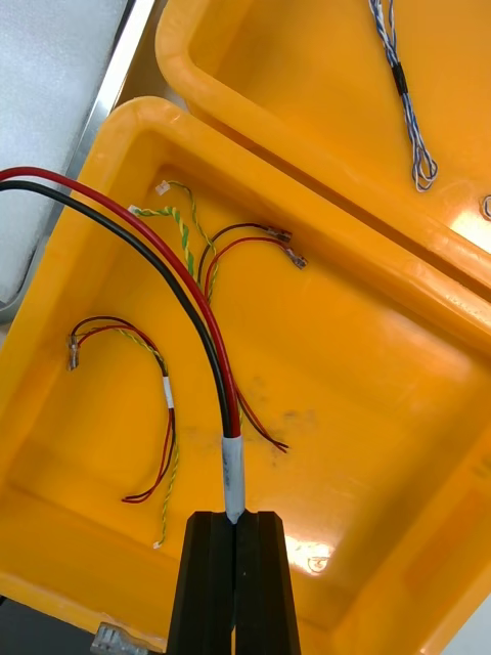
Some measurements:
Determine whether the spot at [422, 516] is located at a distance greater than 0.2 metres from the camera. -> yes
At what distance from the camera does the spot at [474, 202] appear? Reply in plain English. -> I'd estimate 0.266 metres.
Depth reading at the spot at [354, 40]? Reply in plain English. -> Somewhere near 0.243 metres.
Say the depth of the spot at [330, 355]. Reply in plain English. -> The spot at [330, 355] sits about 0.288 metres away.
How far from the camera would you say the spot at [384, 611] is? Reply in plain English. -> The spot at [384, 611] sits about 0.308 metres away.
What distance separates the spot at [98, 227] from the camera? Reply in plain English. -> 0.215 metres.
